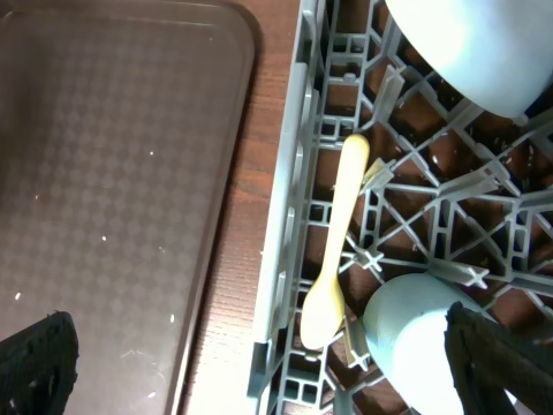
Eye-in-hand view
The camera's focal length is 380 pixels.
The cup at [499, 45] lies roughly 18.9 cm from the fingertips.
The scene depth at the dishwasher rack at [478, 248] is 26.6 cm.
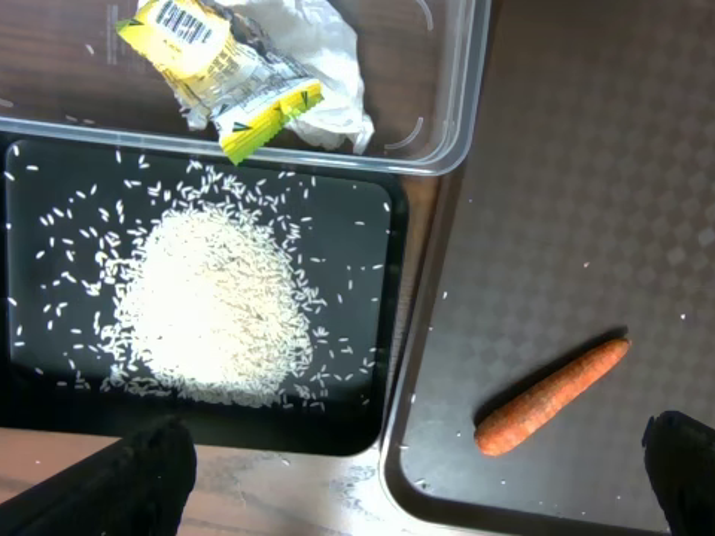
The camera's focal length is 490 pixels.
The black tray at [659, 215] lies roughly 30.7 cm from the fingertips.
